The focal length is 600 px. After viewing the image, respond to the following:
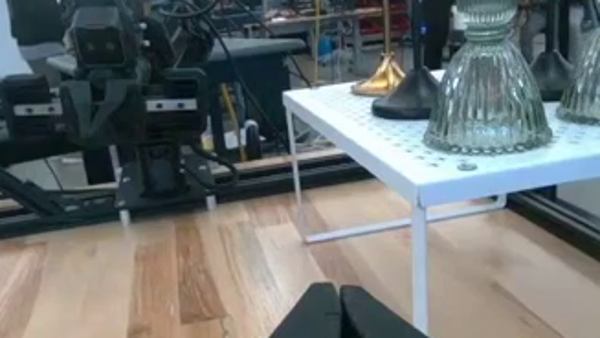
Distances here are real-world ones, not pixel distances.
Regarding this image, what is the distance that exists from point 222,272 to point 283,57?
79.1 centimetres

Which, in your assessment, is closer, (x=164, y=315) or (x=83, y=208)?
(x=164, y=315)

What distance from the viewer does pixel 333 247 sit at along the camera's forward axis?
59.3cm

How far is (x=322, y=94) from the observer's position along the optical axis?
0.55 metres

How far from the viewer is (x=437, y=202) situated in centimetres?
28.2

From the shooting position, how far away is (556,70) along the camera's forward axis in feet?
1.42

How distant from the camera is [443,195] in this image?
282 millimetres

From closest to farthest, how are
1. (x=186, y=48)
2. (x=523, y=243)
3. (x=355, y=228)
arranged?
1. (x=523, y=243)
2. (x=355, y=228)
3. (x=186, y=48)

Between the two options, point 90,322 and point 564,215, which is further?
point 564,215

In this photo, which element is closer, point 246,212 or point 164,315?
point 164,315

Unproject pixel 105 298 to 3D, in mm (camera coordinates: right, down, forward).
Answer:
(-178, 118, 532)

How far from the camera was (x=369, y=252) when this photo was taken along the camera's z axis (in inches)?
22.48

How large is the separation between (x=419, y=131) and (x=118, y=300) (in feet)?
1.04

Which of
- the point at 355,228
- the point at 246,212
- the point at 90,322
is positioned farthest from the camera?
the point at 246,212

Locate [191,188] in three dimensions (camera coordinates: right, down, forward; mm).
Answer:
(-137, 25, 749)

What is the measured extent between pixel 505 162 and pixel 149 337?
30.4cm

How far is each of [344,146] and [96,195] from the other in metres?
0.48

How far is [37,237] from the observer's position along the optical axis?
2.288 ft

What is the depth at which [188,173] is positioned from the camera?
0.77m

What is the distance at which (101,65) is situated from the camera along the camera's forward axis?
0.57 m

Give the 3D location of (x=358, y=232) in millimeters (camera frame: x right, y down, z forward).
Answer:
(61, 67, 622)

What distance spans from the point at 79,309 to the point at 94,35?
25.1cm

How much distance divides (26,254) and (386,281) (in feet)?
1.33
